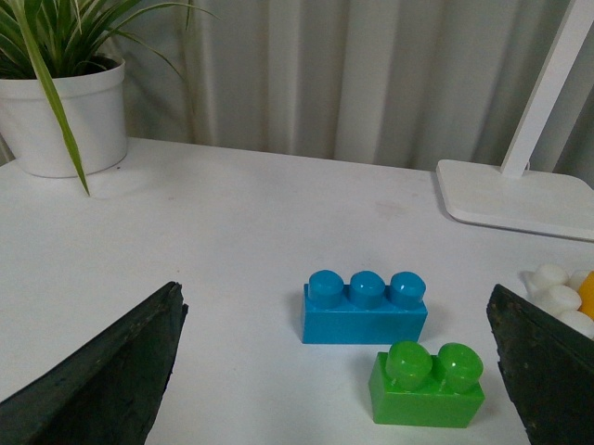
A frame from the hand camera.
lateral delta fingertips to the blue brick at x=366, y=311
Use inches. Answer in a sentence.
The TCP must translate sideways to align with the blue brick at x=366, y=311, by 1.7 in right.
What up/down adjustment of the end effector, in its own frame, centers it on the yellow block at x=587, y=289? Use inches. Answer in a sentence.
The gripper's vertical error to the yellow block at x=587, y=289, expressed in its own frame, is 5.8 in down.
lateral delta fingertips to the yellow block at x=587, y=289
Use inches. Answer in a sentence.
The TCP must translate sideways to align with the yellow block at x=587, y=289, by 10.0 in right.
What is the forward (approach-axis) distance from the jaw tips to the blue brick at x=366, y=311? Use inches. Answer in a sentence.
Along the tool axis, the blue brick at x=366, y=311 sits beyond the tool tip by 5.3 in.
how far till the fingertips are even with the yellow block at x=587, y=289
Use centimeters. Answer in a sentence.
Measured along the approach axis, the fingertips are short of the yellow block at x=587, y=289 by 18.0 cm.
